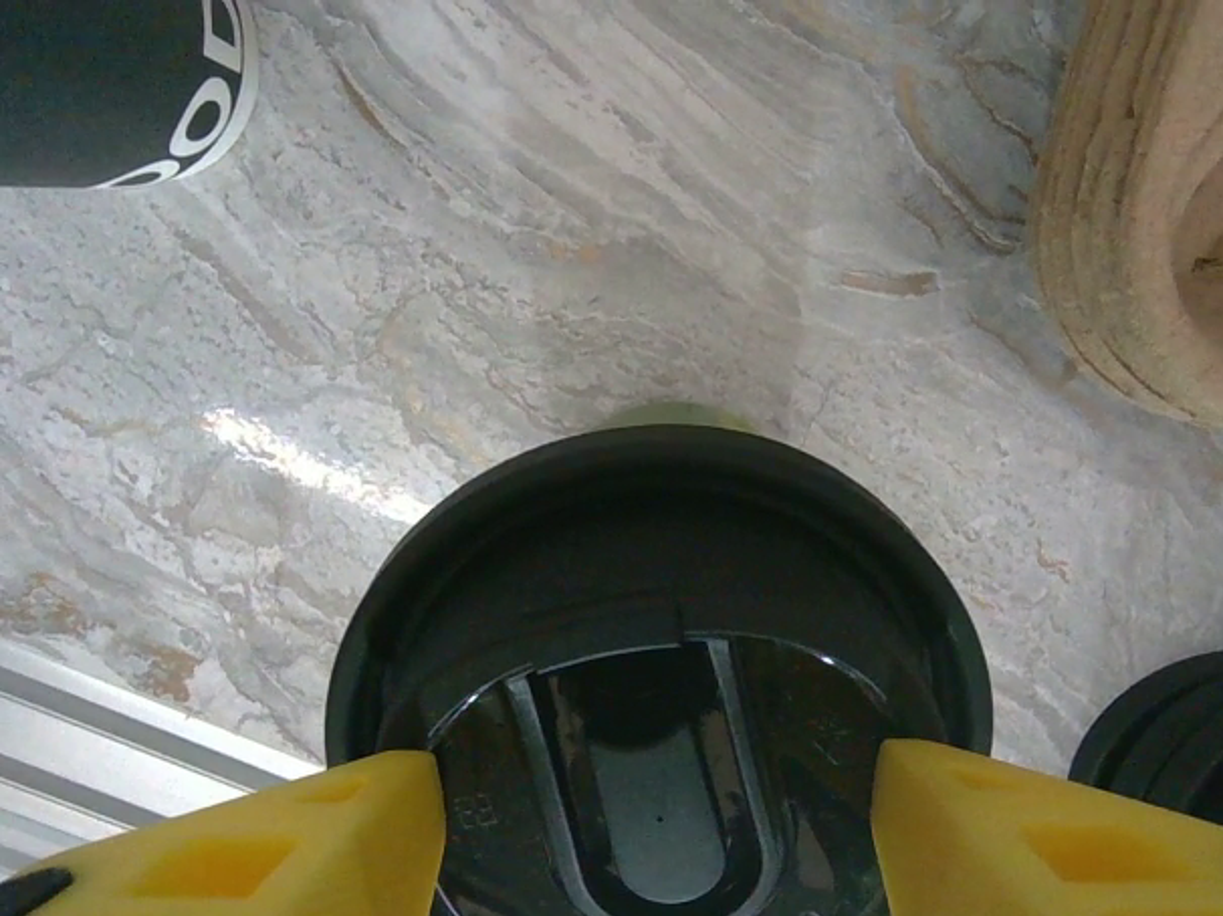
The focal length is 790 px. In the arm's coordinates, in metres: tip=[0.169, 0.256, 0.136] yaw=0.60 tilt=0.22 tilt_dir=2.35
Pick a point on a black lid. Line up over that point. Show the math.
Black lid: pixel (656, 640)
Going straight down, the gripper lands at: (657, 783)
Gap right in the image ~ 0.000 m
Gap up in the image ~ 0.022 m
Image right, in the arm's axes = (cos(yaw), sin(yaw)) = (cos(0.60), sin(0.60)) = (0.825, 0.565)
Image up, in the arm's axes = (-sin(yaw), cos(yaw)) = (-0.565, 0.825)
Move = gap right * image right + gap up * image up = 0.000 * (0.825, 0.565) + 0.022 * (-0.565, 0.825) = (-0.012, 0.018) m
New position = tip + move = (0.169, 0.256) + (-0.012, 0.018) = (0.157, 0.274) m
Length of the move = sqrt((-0.012)**2 + 0.018**2) = 0.022 m
Lined up before moving (within 0.02 m)? 0.022 >= 0.02, so no
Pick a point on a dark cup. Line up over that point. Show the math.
Dark cup: pixel (124, 91)
Going straight down, the gripper lands at: (657, 783)
Gap right in the image ~ -0.098 m
Gap up in the image ~ 0.096 m
Image right, in the arm's axes = (cos(yaw), sin(yaw)) = (cos(0.60), sin(0.60)) = (0.825, 0.565)
Image up, in the arm's axes = (-sin(yaw), cos(yaw)) = (-0.565, 0.825)
Move = gap right * image right + gap up * image up = -0.098 * (0.825, 0.565) + 0.096 * (-0.565, 0.825) = (-0.135, 0.024) m
New position = tip + move = (0.169, 0.256) + (-0.135, 0.024) = (0.034, 0.280) m
Length of the move = sqrt((-0.135)**2 + 0.024**2) = 0.137 m
Lined up before moving (within 0.02 m)? 0.137 >= 0.02, so no
